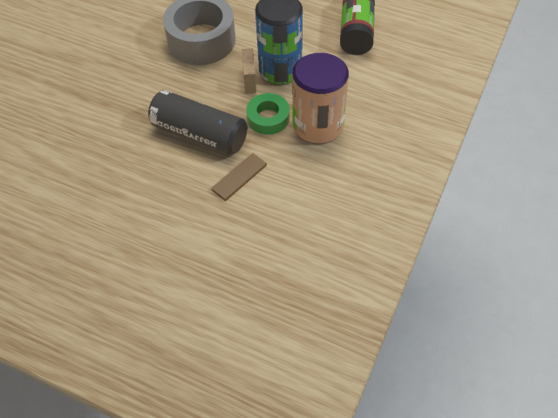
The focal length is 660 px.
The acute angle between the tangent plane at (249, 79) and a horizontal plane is 90 degrees.
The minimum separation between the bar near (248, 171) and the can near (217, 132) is 1.5 centimeters.
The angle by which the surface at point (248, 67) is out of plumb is 90 degrees.
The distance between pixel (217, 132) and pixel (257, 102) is 9.7 centimeters.
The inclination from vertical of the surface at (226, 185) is 90 degrees.
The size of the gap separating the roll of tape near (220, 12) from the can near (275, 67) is 5.6 centimeters.
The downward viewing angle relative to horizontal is 57 degrees.
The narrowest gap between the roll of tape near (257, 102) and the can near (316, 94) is 0.5 centimeters.
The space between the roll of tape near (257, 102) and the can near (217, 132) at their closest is 1.4 centimeters.
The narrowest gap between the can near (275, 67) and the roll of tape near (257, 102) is 3.3 centimeters.
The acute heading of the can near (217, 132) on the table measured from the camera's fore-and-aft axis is 62 degrees.
